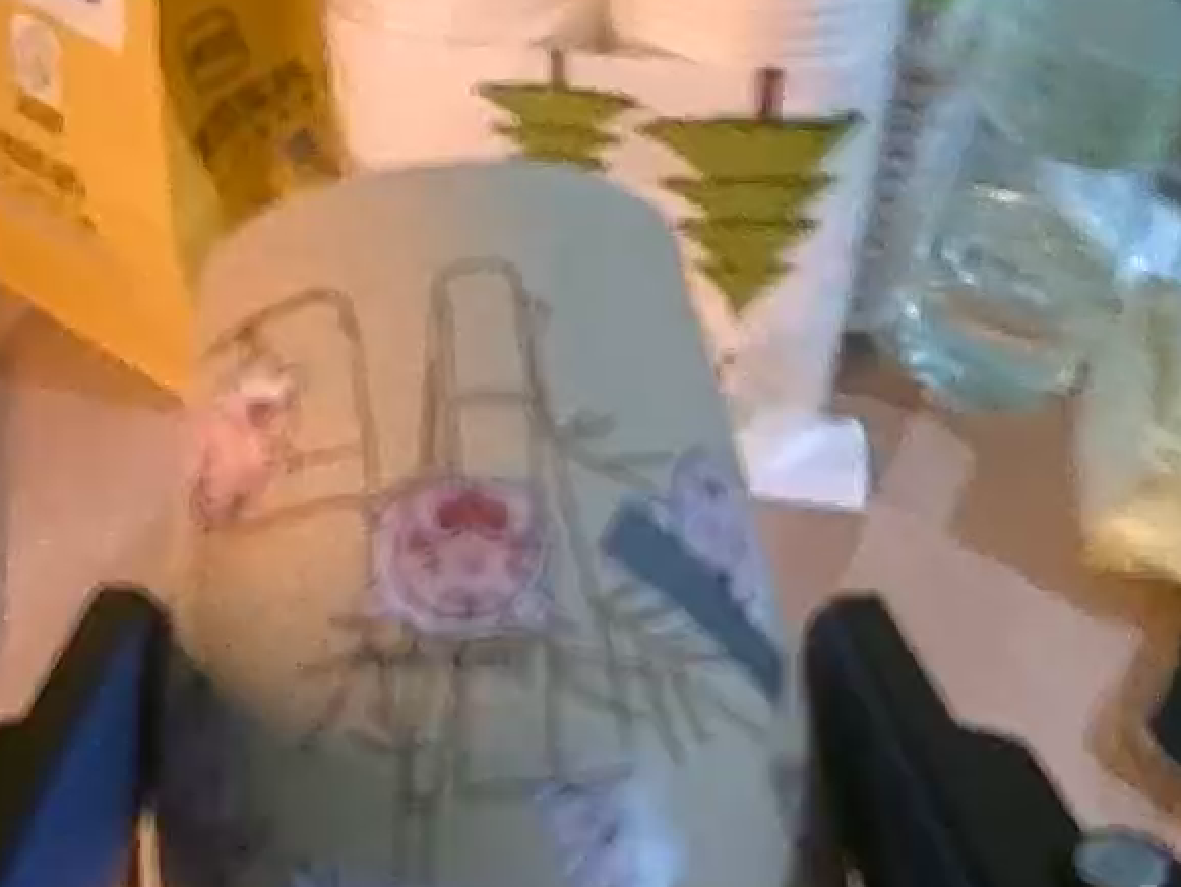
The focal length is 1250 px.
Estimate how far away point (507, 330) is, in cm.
11.3
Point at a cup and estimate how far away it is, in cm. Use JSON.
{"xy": [484, 853], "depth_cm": 8.6}
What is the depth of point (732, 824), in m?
0.089
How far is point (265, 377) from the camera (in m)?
0.117
